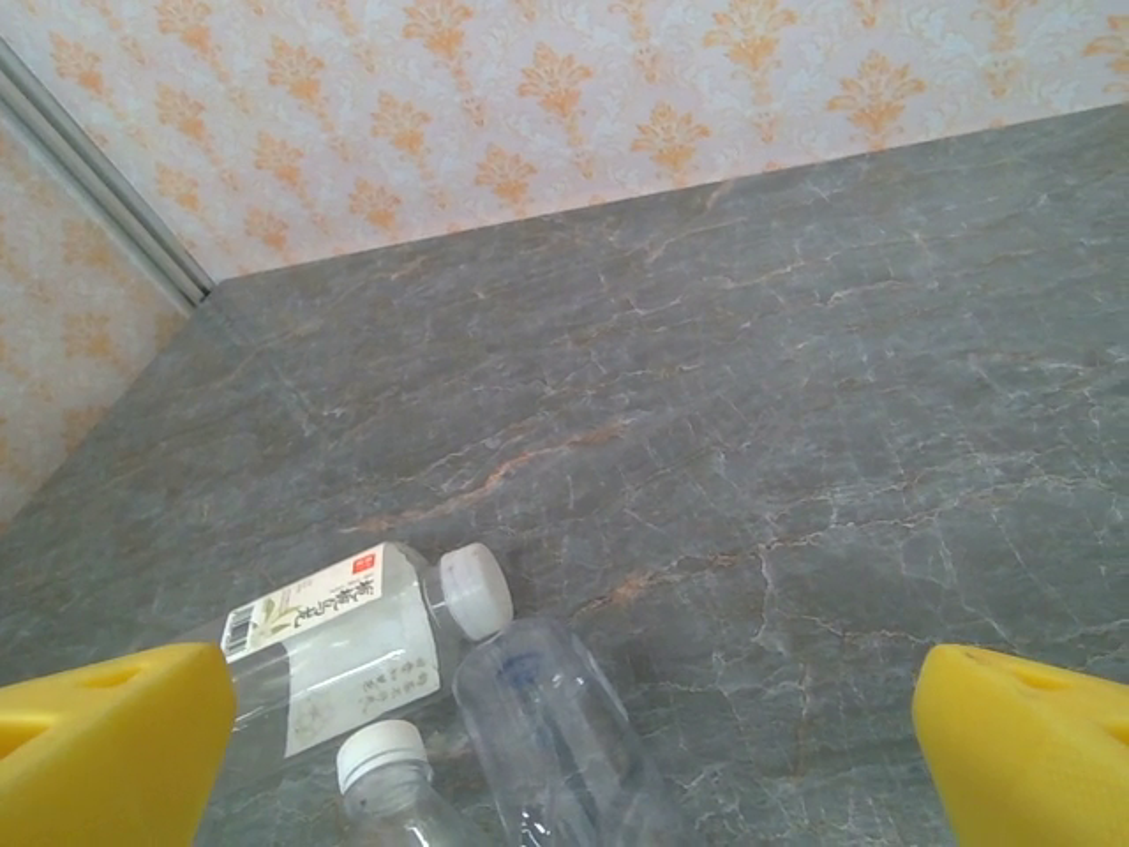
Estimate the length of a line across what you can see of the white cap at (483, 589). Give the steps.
Actual size ≈ 2.8 cm
Edges: (447, 601), (506, 582)
Apparent size = √((506 - 447)² + (601 - 582)²) = 62 px
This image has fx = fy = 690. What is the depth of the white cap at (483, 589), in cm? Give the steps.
Depth = focal length · actual size / apparent size = 690 · 2.8 / 62 = 31.2 cm
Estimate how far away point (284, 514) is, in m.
0.434
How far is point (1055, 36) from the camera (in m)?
0.404
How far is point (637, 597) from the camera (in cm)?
30.6
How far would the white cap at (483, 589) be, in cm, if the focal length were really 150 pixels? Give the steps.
Depth = focal length · actual size / apparent size = 150 · 2.8 / 62 = 6.8 cm
